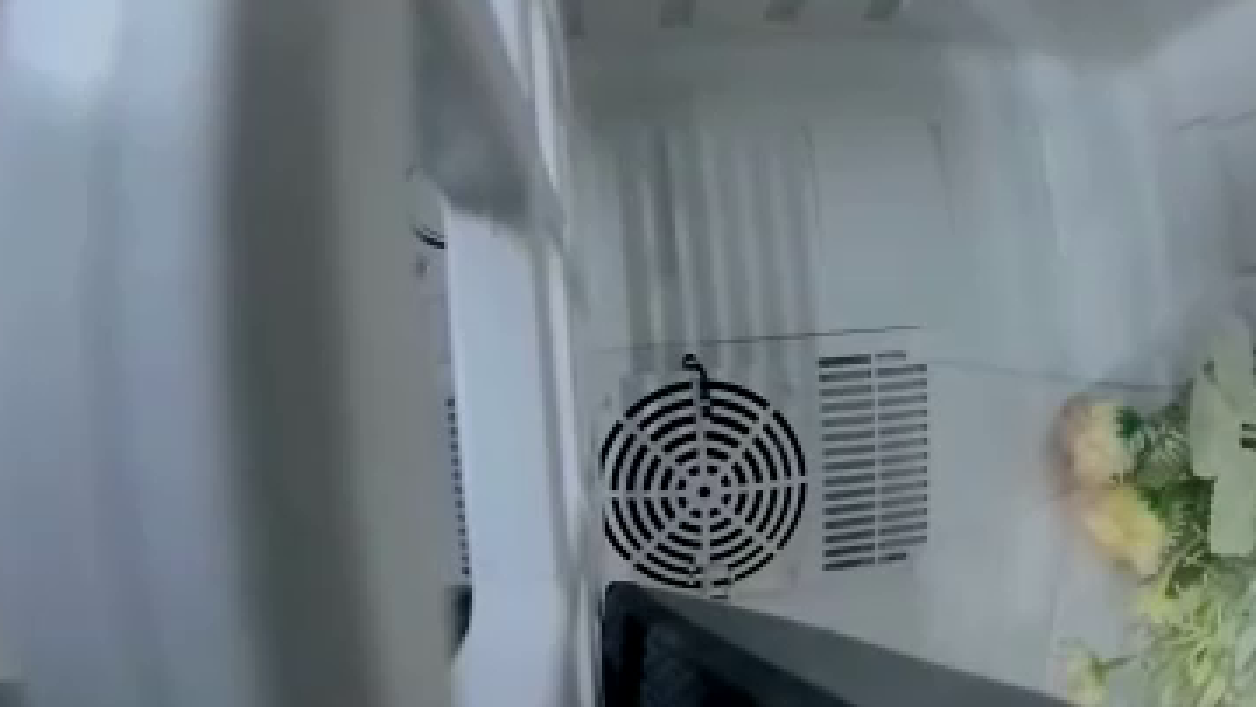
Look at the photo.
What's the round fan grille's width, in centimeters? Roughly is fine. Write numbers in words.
eight centimetres
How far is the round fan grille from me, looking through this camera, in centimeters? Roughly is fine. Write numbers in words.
nineteen centimetres
